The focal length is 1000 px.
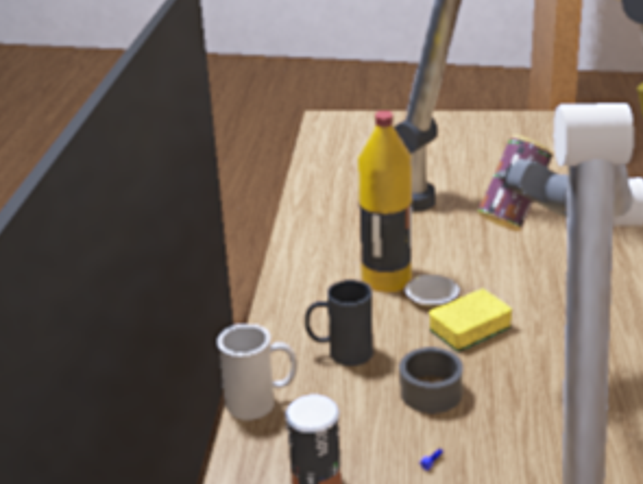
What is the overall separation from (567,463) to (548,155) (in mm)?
497

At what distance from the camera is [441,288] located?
1.694 meters

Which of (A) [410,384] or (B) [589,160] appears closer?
(B) [589,160]

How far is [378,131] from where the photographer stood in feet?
5.189

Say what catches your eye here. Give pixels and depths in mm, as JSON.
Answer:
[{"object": "can", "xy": [314, 448], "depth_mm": 1253}, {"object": "bowl", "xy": [432, 291], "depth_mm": 1692}, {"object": "mug", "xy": [347, 321], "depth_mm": 1492}]

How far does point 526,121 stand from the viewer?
228.1 centimetres

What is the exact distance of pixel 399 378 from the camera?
1451mm

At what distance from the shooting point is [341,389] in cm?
149.1

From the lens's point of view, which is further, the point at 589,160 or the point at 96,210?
the point at 96,210

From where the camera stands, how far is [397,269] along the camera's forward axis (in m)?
1.681

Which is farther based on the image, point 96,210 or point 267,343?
point 96,210

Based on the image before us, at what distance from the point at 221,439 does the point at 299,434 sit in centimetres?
20.2

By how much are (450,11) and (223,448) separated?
821mm

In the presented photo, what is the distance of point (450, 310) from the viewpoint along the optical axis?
1.581 metres

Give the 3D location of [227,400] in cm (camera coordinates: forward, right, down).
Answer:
(144.6, -13.2, 22.3)

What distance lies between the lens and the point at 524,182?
126.8cm

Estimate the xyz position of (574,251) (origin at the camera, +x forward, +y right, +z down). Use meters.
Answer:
(0.930, 0.238, 0.009)

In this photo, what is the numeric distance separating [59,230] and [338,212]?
65.6 cm
